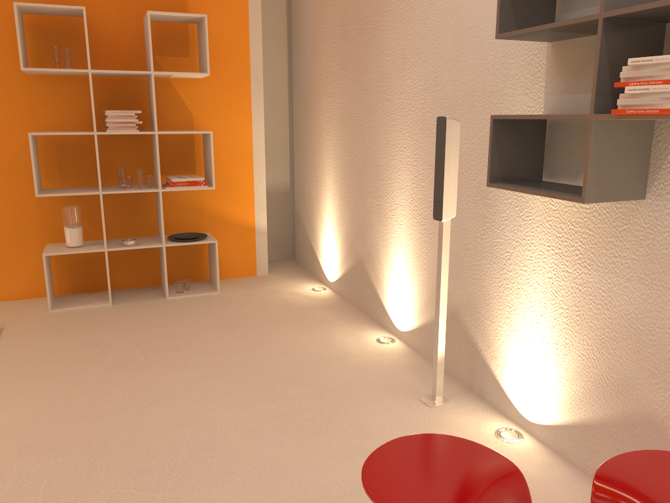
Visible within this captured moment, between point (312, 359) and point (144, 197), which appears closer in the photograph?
point (312, 359)

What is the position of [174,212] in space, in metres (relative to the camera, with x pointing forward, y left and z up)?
(4.57, 1.26, 0.31)

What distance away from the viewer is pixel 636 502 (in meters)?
1.35

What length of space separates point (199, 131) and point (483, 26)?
227 centimetres

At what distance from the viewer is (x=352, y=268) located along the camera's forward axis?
162 inches

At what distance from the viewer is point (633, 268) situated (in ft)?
6.27

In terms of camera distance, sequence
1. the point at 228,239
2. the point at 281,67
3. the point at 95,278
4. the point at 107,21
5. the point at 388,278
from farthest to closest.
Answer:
1. the point at 281,67
2. the point at 228,239
3. the point at 95,278
4. the point at 107,21
5. the point at 388,278

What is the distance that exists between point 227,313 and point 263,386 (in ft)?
3.84

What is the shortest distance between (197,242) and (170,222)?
0.43 m

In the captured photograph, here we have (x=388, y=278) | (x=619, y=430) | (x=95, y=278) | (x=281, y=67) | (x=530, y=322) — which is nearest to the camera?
(x=619, y=430)

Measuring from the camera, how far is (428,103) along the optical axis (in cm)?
300

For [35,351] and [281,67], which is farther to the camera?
[281,67]

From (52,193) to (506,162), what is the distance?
3.05 m

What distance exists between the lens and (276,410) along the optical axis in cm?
266

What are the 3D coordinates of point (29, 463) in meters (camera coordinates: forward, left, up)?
(2.26, 1.19, -0.82)

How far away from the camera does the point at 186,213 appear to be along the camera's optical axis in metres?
4.60

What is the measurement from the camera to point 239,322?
3.81 m

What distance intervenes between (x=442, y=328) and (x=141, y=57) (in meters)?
3.05

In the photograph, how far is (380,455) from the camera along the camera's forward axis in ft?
4.98

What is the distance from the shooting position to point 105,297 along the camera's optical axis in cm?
429

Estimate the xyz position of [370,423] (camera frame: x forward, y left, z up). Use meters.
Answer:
(2.55, -0.16, -0.76)

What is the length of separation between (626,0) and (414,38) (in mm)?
1535

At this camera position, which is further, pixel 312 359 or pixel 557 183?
pixel 312 359
